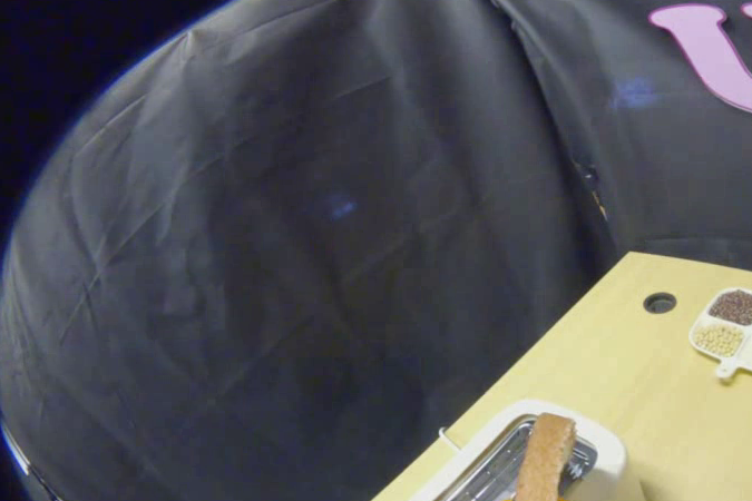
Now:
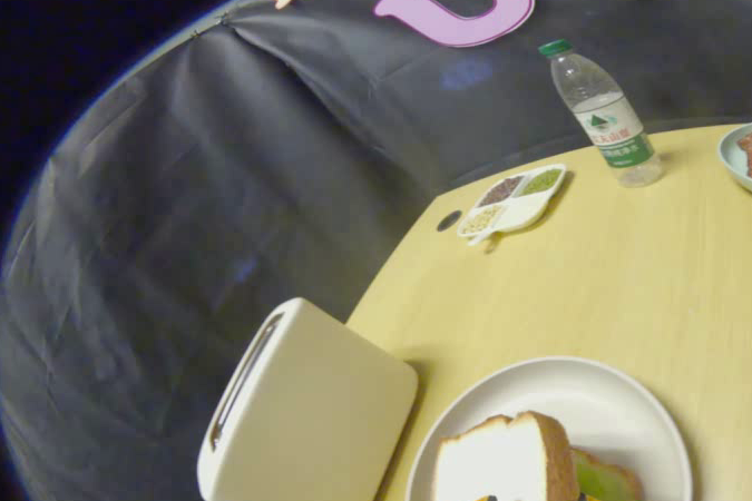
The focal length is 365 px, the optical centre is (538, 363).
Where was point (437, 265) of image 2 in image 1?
[655, 366]
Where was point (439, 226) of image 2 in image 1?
[646, 304]
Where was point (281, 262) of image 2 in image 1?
[438, 251]
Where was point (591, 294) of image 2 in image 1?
out of view
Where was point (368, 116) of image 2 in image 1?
[597, 132]
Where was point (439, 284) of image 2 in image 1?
[664, 395]
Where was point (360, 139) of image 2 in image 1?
[572, 151]
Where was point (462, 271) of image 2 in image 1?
[695, 393]
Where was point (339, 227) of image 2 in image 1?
[513, 240]
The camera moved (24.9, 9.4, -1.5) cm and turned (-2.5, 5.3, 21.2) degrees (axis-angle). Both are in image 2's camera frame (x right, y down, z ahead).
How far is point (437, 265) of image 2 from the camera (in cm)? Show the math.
Same point in image 1: (655, 366)
Lens distortion: too large to triangulate
Estimated depth: about 50.1 cm
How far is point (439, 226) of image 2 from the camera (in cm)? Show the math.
Same point in image 1: (646, 304)
Lens distortion: too large to triangulate
Estimated depth: about 60.2 cm
